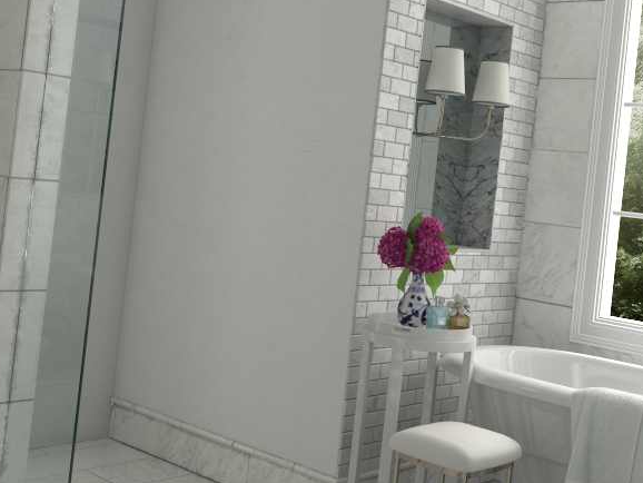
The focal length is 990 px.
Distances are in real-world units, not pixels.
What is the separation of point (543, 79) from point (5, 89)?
2.81 metres

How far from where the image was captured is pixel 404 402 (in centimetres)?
437

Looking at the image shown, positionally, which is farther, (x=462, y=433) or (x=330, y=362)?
(x=330, y=362)

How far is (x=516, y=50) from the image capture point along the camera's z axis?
4699mm

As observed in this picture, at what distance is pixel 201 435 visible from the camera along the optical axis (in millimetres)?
4687

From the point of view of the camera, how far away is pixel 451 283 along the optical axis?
14.9 ft

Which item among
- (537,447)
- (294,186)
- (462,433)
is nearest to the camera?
(462,433)

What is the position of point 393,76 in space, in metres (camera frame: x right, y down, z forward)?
(0.30, -0.69, 4.06)

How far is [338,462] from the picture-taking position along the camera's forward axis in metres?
4.11

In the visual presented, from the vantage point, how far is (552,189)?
15.8ft

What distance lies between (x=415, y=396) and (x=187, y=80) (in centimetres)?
188

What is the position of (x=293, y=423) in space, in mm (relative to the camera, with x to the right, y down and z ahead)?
(-116, 771, 4297)

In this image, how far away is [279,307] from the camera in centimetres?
437

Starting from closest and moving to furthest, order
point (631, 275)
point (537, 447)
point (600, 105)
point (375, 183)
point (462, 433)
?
point (462, 433) → point (537, 447) → point (375, 183) → point (600, 105) → point (631, 275)

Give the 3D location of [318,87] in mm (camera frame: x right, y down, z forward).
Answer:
(-12, -667, 4249)

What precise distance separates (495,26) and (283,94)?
1134mm

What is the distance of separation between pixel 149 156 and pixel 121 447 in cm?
144

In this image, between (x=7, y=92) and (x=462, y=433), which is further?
(x=462, y=433)

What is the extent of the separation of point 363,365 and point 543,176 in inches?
60.2

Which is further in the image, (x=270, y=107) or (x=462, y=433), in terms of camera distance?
(x=270, y=107)

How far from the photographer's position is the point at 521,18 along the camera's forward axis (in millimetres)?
4696

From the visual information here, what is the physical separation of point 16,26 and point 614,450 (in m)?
2.35

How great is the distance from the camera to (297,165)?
14.2ft
